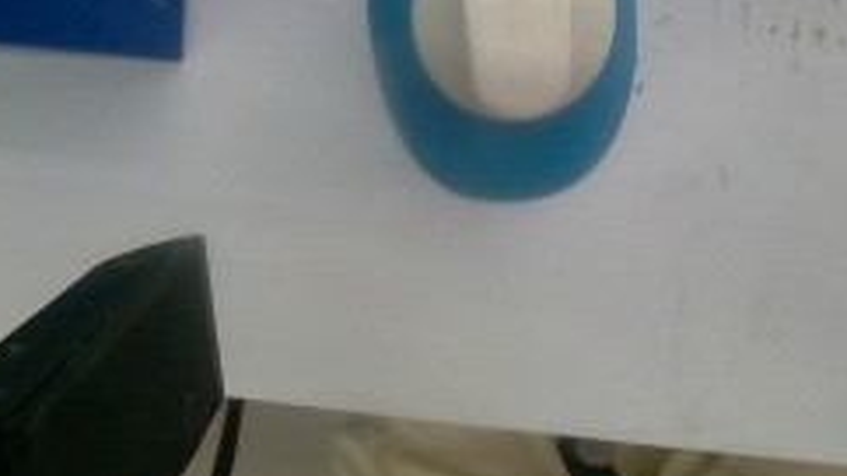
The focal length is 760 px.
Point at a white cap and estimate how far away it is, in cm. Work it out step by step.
Position in the image: (516, 1)
Edges: (414, 15), (614, 15)
Size in the image = 614 - 414 = 200 px
Real size: about 3.2 cm
Depth = focal length * real size / size in the image = 760 * 3.2 / 200 = 12.2 cm
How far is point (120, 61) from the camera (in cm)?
30.5
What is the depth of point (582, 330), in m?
0.33
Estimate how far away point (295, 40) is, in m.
0.30
